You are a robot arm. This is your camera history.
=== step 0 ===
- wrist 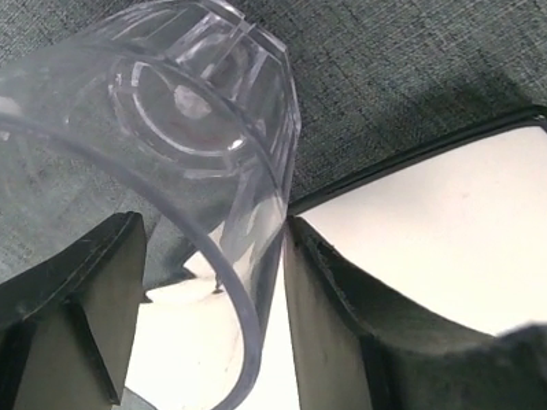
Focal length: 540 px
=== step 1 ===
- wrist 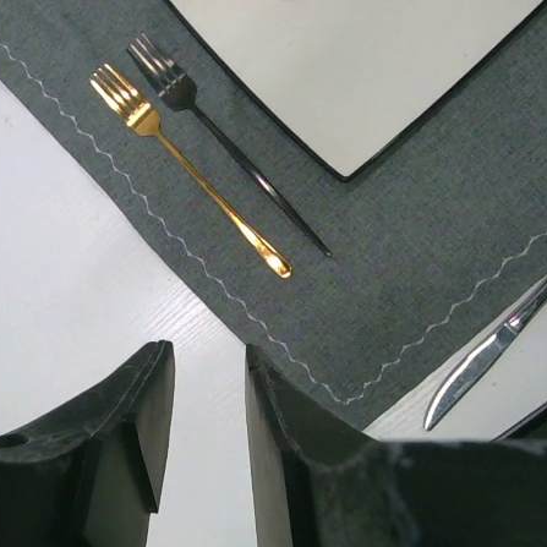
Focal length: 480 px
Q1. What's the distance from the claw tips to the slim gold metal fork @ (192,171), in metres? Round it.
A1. 0.24 m

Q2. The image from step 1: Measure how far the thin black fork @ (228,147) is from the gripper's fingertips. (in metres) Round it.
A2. 0.24 m

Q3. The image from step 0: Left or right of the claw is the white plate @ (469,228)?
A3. Right

